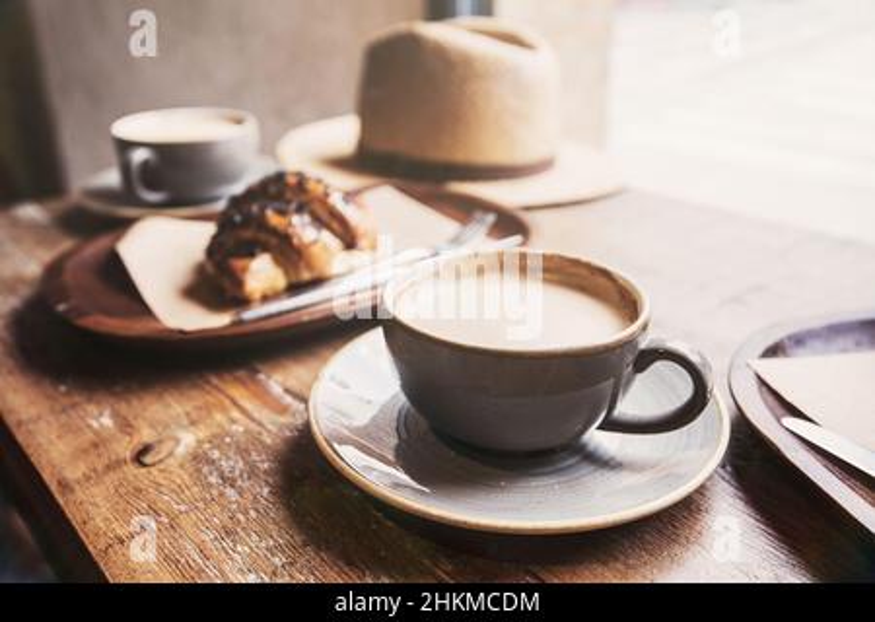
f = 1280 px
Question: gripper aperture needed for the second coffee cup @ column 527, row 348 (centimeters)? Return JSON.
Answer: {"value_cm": 8.9}

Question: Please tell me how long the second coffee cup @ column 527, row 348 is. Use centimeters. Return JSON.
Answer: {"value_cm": 15.0}

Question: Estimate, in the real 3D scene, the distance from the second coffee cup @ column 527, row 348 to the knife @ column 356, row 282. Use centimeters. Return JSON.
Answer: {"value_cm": 21.3}

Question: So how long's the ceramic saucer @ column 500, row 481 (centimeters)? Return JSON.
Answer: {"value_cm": 17.9}

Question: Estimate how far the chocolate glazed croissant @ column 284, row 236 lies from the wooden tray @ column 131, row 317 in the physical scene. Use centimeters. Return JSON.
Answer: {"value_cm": 10.0}

